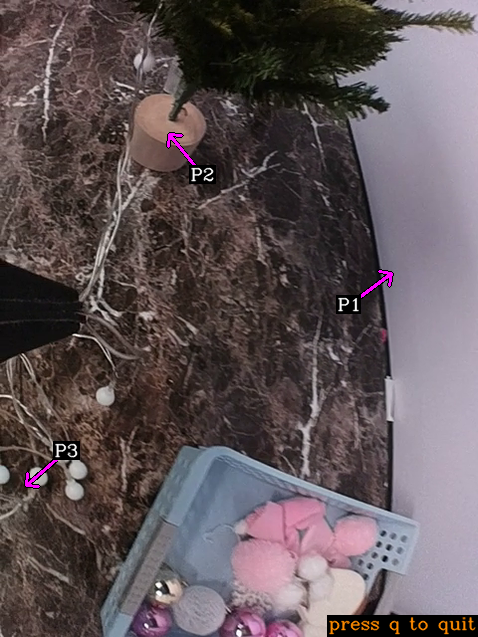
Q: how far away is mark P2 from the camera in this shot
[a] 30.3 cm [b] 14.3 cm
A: a
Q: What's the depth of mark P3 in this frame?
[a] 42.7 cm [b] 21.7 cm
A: b
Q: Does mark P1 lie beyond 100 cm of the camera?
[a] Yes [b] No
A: b
